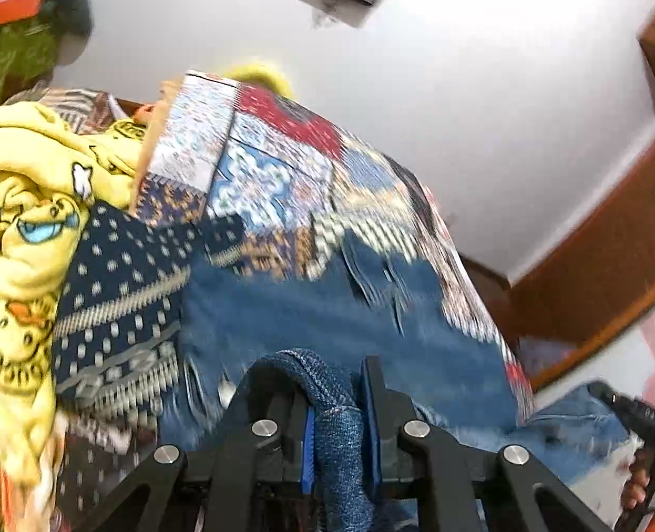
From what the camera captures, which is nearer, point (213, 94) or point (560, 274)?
point (213, 94)

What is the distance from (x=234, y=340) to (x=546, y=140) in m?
1.89

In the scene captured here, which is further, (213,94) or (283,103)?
(283,103)

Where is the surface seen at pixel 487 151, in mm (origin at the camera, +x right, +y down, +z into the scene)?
(829, -617, 1475)

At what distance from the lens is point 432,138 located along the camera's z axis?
56.05 inches

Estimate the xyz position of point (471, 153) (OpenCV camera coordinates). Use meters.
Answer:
(0.737, -0.595, 1.486)

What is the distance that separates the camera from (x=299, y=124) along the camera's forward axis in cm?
59.4

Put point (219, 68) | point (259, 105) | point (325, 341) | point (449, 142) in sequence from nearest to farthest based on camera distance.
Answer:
point (325, 341) < point (259, 105) < point (219, 68) < point (449, 142)

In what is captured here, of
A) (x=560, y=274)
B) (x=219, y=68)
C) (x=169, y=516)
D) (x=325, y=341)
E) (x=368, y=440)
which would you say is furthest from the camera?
(x=560, y=274)

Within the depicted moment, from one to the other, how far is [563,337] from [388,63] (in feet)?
6.08

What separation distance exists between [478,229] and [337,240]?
1.71 meters

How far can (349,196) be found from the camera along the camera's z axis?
0.58m

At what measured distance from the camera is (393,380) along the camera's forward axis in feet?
1.08

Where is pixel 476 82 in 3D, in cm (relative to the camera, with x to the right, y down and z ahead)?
(66.9, -85.9, 119.9)

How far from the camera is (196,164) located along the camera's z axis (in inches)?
16.53

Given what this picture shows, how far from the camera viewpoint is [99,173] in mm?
308

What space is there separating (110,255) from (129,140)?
194 millimetres

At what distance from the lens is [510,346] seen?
1713 millimetres

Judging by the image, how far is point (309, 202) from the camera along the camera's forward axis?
55.1 centimetres

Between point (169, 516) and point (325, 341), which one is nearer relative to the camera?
point (169, 516)

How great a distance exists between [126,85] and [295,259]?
127.9cm

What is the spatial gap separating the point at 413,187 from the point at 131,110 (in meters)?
1.25

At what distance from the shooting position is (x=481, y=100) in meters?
1.26
